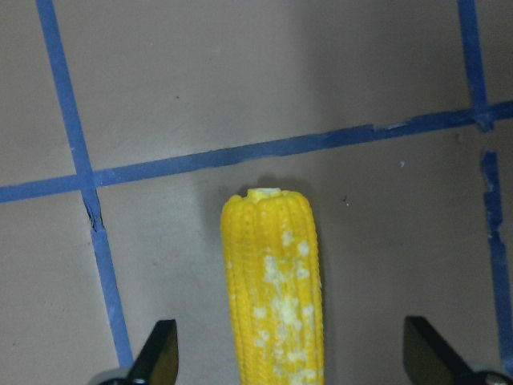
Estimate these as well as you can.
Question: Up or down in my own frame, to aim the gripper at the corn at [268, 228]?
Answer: Up.

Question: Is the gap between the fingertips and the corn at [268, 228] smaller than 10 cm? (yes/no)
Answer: Yes.

